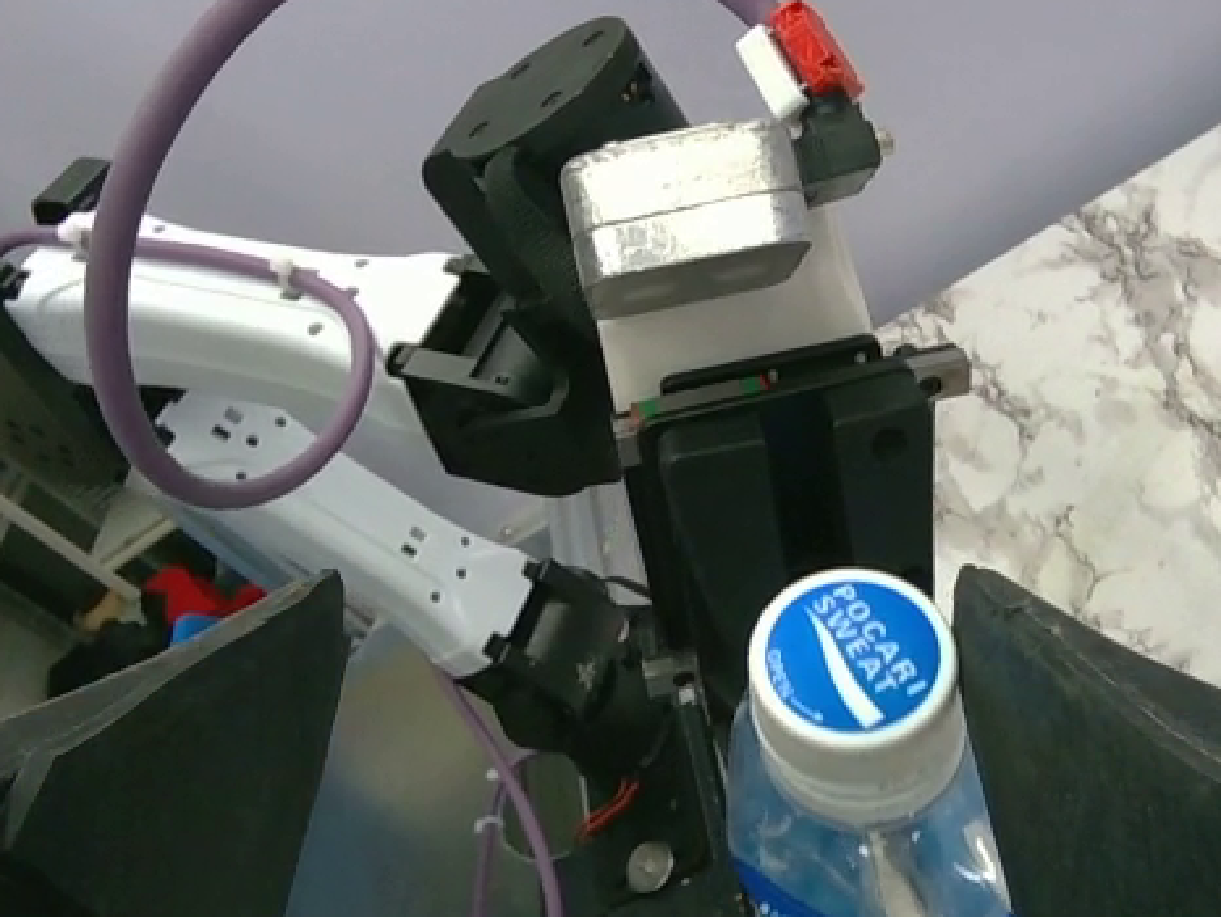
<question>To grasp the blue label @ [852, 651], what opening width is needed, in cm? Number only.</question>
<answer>2.5</answer>
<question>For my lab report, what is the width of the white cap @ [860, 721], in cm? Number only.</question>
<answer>2.9</answer>
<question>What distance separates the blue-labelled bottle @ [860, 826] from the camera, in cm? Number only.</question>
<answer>15.8</answer>
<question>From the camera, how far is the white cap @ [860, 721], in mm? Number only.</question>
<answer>142</answer>
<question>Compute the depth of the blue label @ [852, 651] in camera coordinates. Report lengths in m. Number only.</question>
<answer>0.148</answer>
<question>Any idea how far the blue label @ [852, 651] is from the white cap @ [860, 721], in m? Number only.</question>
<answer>0.011</answer>
